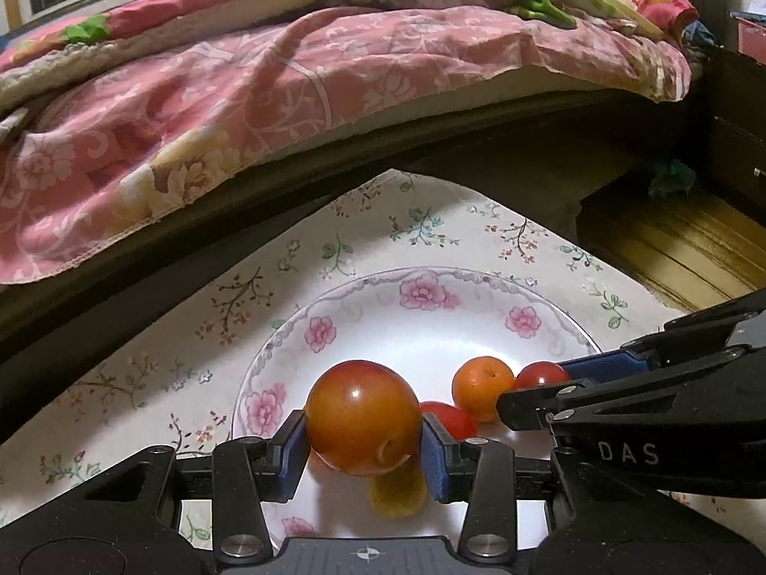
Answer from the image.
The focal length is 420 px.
[request] Which of the orange fruit located at (478, 383) or the large orange-red tomato located at (363, 416) could a straight wire from the camera reach only using the longer length?
[reply] the orange fruit
[request] To swap the large orange-red tomato located at (363, 416) and the orange fruit located at (478, 383), which way should someone at the camera slide the orange fruit located at (478, 383), left or right?
[reply] left
[request] Which way in the image should the orange fruit located at (478, 383) be dragged so it ends up nearer the large orange-red tomato located at (363, 416), right or left?
[reply] left
[request] Of the orange fruit located at (478, 383) and the large orange-red tomato located at (363, 416), is the large orange-red tomato located at (363, 416) the one that isn't nearer the camera?
[reply] no
